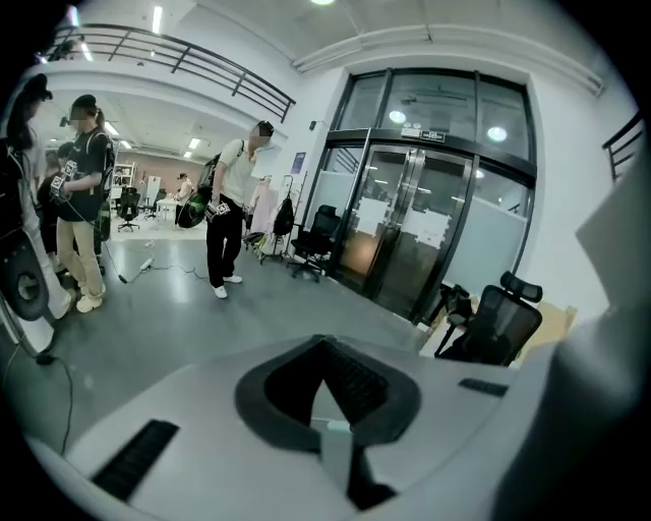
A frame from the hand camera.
Is point [390, 294] nearer to the camera than point [288, 133], or the other way round?
Answer: Point [390, 294].
What's the camera depth reading for point [263, 204]?
Answer: Approx. 2.51 m.
Is point [372, 235] less than 5 m from the camera?
Answer: Yes.
Straight-line distance, point [288, 133] to point [390, 294]?
Answer: Approx. 3.94 m.
Need depth of point [252, 206] from the camera.
Answer: Approx. 2.56 m.
Checking: how far is point [336, 232] from my camera right now?
Answer: Approx. 2.63 m.
Estimate the true distance between point [252, 206] and point [356, 199].
Answer: Approx. 1.86 m.
